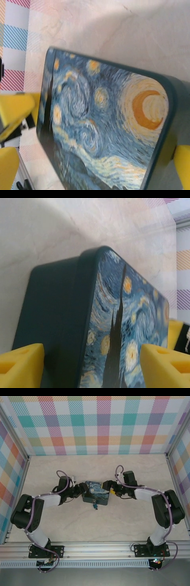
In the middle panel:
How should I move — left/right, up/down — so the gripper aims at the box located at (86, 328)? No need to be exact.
4 millimetres to the left and 20 millimetres up.

